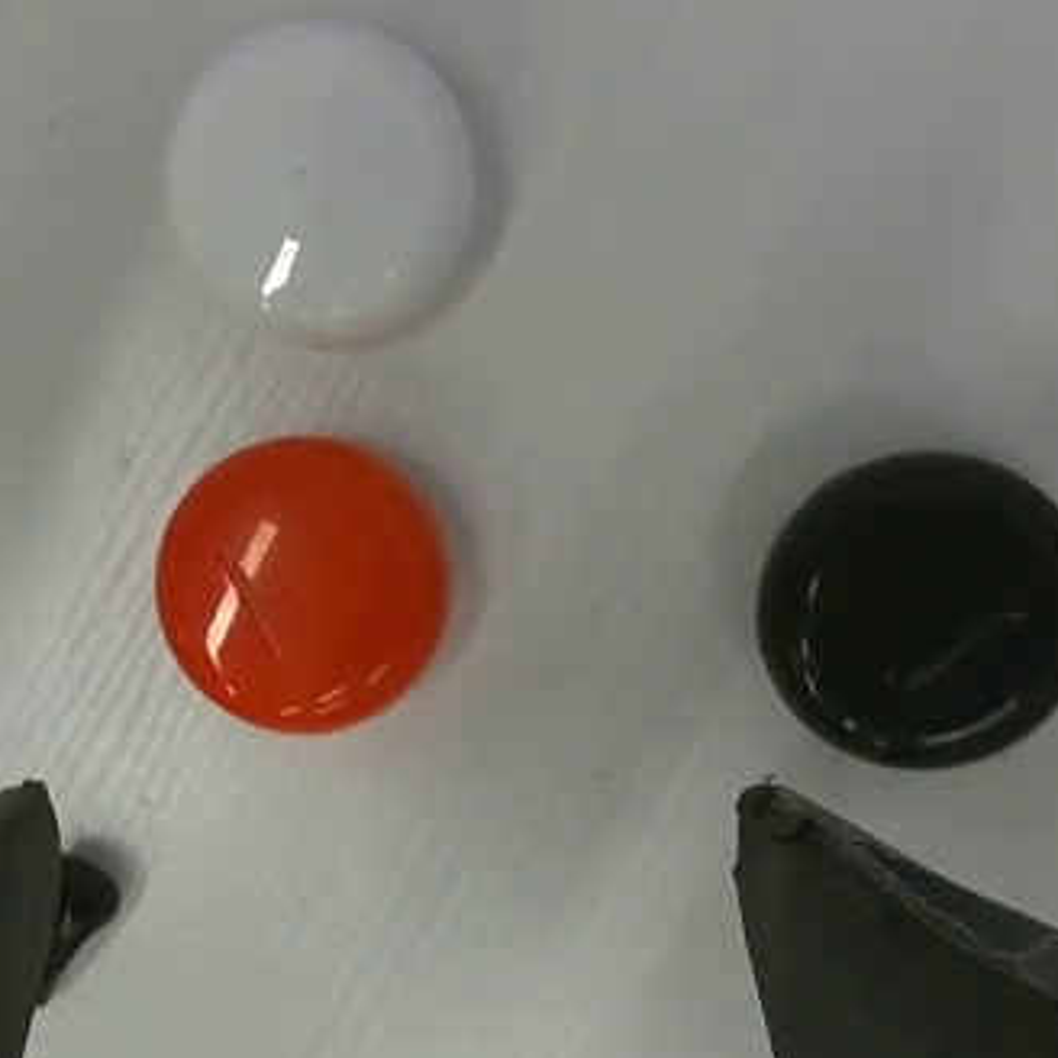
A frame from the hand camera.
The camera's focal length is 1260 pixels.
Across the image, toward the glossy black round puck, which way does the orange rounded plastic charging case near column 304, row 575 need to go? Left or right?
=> right
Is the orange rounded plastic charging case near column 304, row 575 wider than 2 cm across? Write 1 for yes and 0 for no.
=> 1
